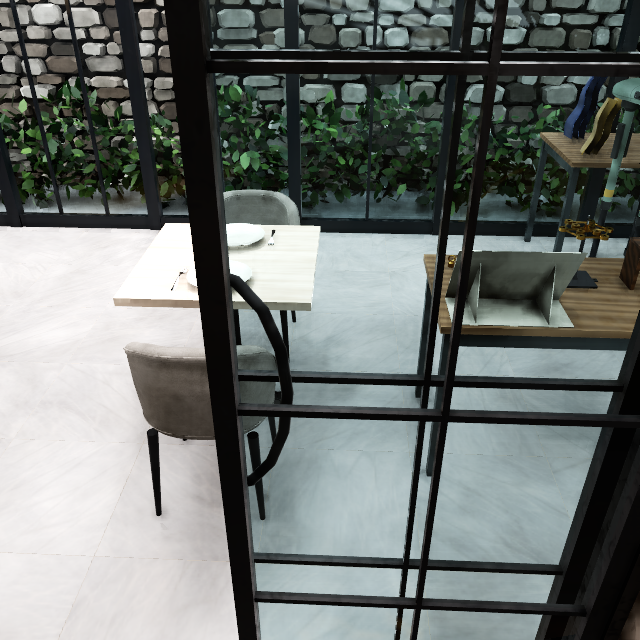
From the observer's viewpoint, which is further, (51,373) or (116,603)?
(51,373)

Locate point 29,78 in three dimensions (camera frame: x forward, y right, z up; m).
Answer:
(4.216, -2.034, 1.691)

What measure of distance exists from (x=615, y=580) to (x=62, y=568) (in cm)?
178.3

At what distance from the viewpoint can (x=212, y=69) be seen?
2.491ft

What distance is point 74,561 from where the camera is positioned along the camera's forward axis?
213.8 cm

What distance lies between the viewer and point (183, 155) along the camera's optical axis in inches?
31.76

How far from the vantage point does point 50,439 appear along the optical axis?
2.678m

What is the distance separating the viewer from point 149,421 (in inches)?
83.05

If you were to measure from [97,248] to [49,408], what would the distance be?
1.867 m

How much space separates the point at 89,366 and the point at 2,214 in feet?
7.582

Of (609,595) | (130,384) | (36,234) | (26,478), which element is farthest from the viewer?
(36,234)

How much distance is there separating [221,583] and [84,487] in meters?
0.754

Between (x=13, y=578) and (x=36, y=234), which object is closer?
(x=13, y=578)

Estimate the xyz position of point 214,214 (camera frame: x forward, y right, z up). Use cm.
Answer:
(84.8, -14.9, 14.9)

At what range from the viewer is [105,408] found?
286.2 cm

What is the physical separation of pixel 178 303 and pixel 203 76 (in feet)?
5.104

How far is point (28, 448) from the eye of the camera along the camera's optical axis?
2.629m

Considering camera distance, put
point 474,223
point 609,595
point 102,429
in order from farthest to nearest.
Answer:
point 102,429 > point 609,595 > point 474,223

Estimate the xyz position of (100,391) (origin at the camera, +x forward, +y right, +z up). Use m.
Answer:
(2.974, -1.084, -0.353)

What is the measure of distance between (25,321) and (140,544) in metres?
1.904

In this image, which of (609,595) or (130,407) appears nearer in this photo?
(609,595)

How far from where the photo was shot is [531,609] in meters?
1.295

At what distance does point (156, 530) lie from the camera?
2.254 meters
